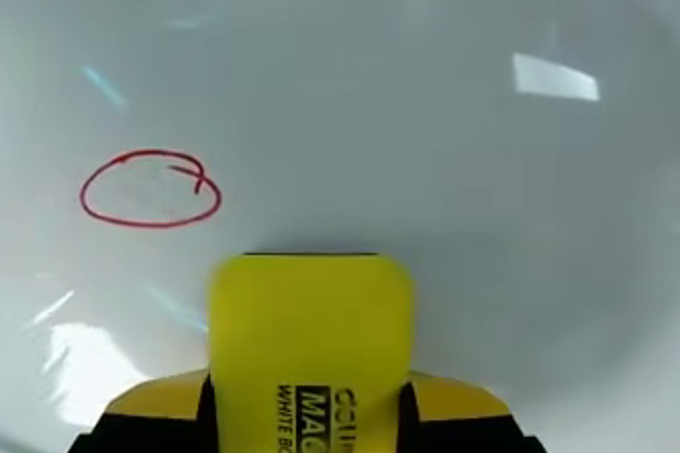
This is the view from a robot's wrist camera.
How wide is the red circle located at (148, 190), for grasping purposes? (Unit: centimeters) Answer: Around 2.6 centimeters
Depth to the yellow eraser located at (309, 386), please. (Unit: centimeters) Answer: Around 8.9 centimeters
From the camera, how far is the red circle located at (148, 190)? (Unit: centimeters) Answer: Around 13.0 centimeters
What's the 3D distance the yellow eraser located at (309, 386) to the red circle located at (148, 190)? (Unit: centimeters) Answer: Around 7.9 centimeters
